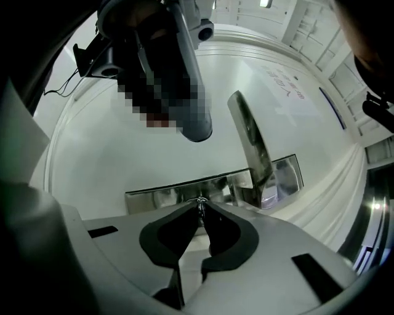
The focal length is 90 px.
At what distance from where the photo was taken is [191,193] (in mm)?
136

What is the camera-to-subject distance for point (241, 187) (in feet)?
0.403

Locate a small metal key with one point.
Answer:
[200, 202]

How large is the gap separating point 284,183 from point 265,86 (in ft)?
0.865

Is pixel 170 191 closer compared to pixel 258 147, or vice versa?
pixel 258 147

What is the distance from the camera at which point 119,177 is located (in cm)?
15.2

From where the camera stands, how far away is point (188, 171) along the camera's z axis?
0.484 feet

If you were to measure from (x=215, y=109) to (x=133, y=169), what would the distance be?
7.96 inches

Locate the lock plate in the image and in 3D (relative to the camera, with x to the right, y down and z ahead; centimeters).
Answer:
[178,194], at (-3.2, 5.9, 13.8)

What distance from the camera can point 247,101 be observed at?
0.181 metres

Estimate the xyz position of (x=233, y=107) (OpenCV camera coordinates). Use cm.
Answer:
(4.2, -6.0, 10.0)

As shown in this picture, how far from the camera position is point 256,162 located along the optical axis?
0.264ft

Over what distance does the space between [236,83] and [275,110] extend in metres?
0.121

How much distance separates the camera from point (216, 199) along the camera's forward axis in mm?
129

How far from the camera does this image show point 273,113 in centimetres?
16.9

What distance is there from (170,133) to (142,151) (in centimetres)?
6.5

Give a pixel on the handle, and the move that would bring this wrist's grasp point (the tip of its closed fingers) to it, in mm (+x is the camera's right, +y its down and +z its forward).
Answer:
(248, 142), offset (58, -68, -20)

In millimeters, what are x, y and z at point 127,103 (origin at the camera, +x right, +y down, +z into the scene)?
(-207, -153, 208)

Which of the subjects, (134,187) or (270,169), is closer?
(270,169)

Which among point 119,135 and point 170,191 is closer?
point 170,191
